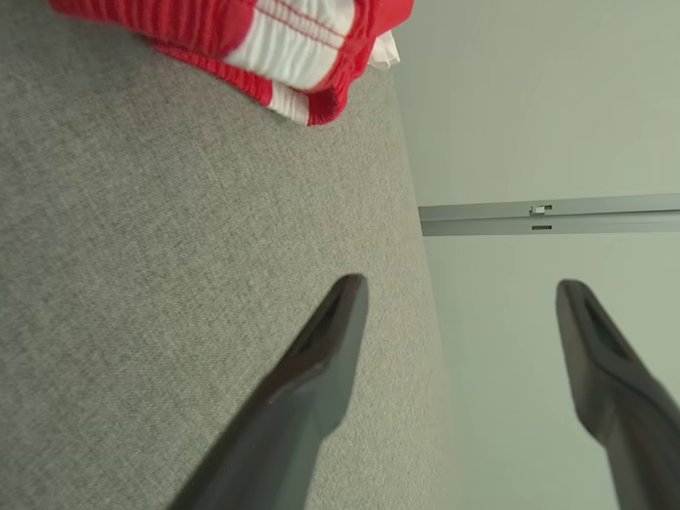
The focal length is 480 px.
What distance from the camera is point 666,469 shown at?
0.189 ft

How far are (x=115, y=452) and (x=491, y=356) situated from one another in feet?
2.72

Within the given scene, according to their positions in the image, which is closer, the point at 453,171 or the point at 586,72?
the point at 586,72

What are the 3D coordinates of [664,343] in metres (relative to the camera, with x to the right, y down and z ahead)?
(0.571, 0.158, 0.738)

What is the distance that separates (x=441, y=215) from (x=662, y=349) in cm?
46.9

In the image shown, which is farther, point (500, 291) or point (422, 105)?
point (500, 291)

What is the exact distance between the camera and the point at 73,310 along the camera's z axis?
130mm

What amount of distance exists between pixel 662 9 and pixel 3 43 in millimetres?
697

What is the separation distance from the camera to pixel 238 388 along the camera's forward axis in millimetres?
180

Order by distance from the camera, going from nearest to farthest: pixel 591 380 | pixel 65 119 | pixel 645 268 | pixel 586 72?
pixel 591 380
pixel 65 119
pixel 586 72
pixel 645 268

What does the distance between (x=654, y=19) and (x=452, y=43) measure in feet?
0.89

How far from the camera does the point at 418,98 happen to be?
0.73 metres

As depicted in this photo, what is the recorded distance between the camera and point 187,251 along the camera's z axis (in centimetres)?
16.1

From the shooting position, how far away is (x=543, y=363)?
2.761ft

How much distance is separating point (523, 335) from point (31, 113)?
85.5 centimetres

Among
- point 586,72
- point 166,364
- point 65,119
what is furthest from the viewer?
point 586,72

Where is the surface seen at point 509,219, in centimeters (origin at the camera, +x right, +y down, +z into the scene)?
(28.3, -6.0, 76.3)

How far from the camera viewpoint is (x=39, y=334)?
0.12 m

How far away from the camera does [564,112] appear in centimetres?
65.2

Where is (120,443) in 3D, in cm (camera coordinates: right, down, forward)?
(-5.9, 5.2, 14.2)

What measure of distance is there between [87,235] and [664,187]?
2.505 ft

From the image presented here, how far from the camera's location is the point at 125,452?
0.14 m

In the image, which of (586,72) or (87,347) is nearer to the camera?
(87,347)
